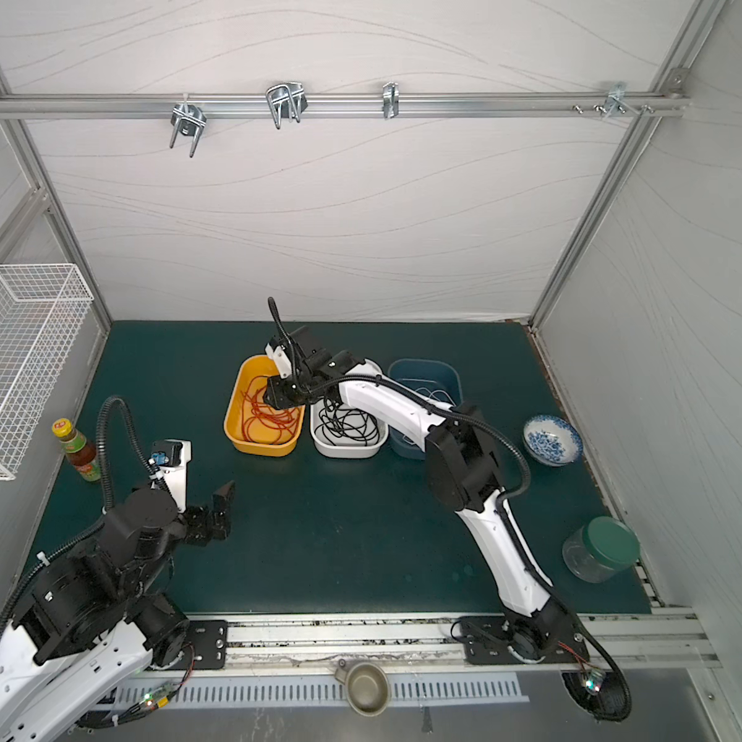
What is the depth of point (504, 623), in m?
0.767
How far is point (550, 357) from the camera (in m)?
1.232
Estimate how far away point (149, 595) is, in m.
0.676
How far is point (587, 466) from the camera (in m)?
0.971
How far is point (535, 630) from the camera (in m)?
0.645
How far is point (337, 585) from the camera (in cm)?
81.2
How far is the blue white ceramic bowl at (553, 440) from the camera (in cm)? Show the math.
Actual size: about 10.9 cm
Edges: (553, 415), (553, 466)
Size in the image = 466 - 415 = 51 px
Focal length: about 450 px
Depth = focal length * actual size / size in the image = 450 * 10.9 / 51 = 96.2 cm
